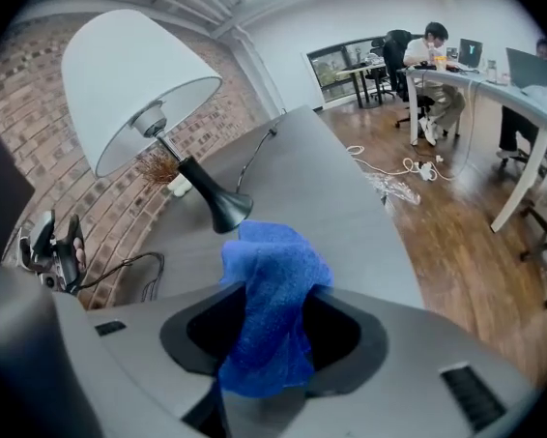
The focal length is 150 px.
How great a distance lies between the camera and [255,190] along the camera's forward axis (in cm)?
31.0

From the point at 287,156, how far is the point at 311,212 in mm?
209

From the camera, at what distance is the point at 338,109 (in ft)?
8.279

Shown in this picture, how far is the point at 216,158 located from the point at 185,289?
2.377ft

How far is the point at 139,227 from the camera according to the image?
53.1 cm

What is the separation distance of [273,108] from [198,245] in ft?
12.581

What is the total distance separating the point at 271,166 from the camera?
34.9 cm

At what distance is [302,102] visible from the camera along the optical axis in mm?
2815

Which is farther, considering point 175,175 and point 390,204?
point 390,204

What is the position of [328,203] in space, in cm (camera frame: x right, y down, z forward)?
(7.7, -2.1, 19.6)

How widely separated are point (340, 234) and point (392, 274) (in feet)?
0.228

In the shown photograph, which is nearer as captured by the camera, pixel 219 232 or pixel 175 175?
pixel 219 232

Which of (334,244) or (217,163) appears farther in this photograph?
(217,163)

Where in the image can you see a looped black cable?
(119, 267)

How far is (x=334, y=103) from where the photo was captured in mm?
2754

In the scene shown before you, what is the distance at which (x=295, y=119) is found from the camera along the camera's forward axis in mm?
553

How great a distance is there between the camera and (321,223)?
7.15 inches

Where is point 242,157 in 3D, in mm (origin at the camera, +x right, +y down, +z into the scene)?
(-121, -237, 524)
